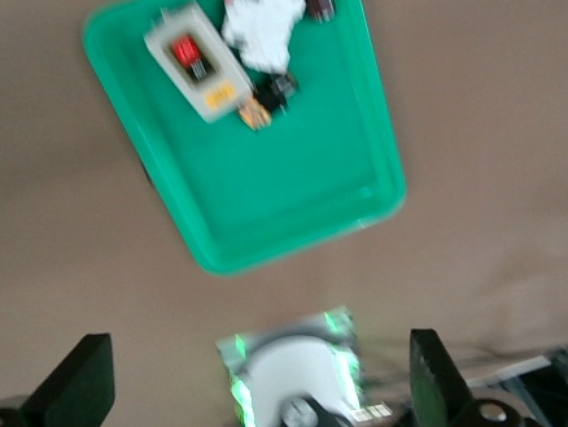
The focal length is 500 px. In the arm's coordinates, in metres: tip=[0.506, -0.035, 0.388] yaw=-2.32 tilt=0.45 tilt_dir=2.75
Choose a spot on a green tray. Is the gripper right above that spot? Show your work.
Green tray: pixel (253, 197)
Going straight down, the gripper lands at: (219, 38)
Gap right in the image ≈ 0.022 m
Gap up in the image ≈ -0.205 m
Image right, in the arm's axes = (cos(yaw), sin(yaw)) = (cos(-2.32), sin(-2.32)) = (-0.681, -0.732)
Image up, in the arm's axes = (-sin(yaw), cos(yaw)) = (0.732, -0.681)
Move = gap right × image right + gap up × image up = 0.022 × (-0.681, -0.732) + (-0.205) × (0.732, -0.681) = (-0.165, 0.124) m
Goal = tip + move = (0.506, -0.035) + (-0.165, 0.124) = (0.341, 0.089) m
Distance to move = √((-0.165)² + 0.124²) = 0.206 m
Lined up (within 0.02 m)? 0.206 ≥ 0.02, so no
